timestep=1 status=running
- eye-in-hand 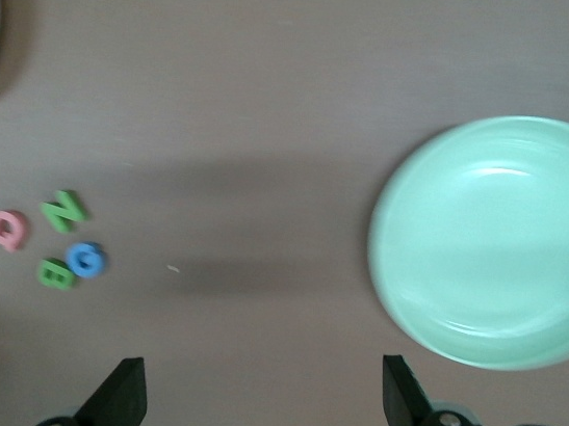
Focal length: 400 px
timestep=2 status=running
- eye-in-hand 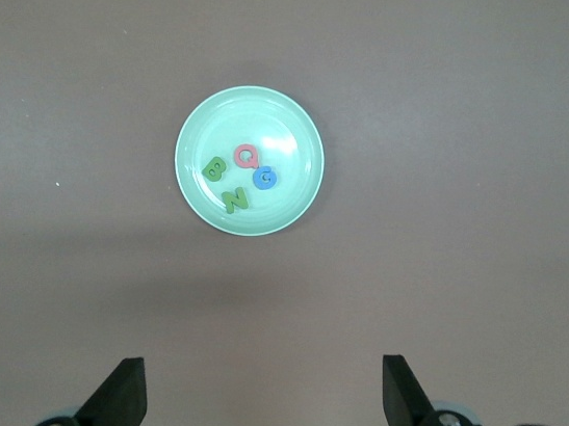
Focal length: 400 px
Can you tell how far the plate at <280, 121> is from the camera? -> roughly 550 millimeters
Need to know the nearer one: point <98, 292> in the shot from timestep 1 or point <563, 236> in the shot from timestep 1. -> point <563, 236> in the shot from timestep 1
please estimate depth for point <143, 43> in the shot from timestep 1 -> roughly 333 millimeters
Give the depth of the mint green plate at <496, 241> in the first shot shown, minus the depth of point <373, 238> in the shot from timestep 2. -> -249 millimeters
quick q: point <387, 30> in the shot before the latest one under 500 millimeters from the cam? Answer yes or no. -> yes
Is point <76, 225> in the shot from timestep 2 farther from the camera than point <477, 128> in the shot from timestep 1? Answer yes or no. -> yes
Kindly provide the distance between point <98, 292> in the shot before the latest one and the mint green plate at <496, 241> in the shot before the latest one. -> roughly 354 millimeters
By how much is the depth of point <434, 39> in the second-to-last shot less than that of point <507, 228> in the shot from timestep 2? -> 258 millimeters
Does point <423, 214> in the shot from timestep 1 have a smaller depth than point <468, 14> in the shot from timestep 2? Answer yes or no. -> yes
